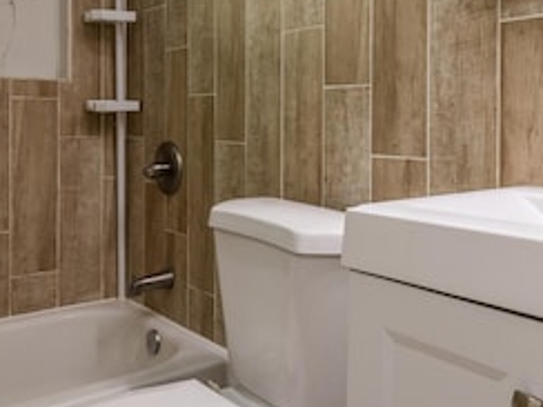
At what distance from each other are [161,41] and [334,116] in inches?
36.7

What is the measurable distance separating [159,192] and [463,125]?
1.30 metres

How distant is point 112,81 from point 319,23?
3.75 feet

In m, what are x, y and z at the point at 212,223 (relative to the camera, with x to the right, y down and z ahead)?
(-0.14, 0.04, 1.49)

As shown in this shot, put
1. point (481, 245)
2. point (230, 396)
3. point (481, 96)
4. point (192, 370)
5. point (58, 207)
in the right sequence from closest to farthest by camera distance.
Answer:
point (481, 245) → point (481, 96) → point (230, 396) → point (192, 370) → point (58, 207)

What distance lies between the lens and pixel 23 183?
7.39 ft

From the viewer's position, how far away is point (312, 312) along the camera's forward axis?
1.30m

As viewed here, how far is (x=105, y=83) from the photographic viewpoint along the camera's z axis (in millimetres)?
2393

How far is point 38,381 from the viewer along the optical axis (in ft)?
7.41

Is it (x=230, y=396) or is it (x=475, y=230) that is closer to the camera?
(x=475, y=230)

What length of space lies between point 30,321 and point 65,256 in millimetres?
252

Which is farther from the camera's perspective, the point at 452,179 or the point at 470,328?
the point at 452,179

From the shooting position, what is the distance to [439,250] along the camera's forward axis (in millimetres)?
797

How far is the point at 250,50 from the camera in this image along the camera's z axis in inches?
68.8

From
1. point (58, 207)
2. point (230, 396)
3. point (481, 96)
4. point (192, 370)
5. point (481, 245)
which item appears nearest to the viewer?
point (481, 245)

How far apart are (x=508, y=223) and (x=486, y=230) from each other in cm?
6

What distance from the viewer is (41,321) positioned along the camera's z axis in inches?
89.0

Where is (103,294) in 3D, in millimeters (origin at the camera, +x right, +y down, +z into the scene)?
(-639, 331, 2473)

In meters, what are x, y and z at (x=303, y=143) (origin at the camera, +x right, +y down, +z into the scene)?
(0.09, -0.16, 1.61)

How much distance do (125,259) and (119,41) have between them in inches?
33.0

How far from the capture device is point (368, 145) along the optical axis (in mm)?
1438

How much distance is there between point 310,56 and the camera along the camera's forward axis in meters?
1.56
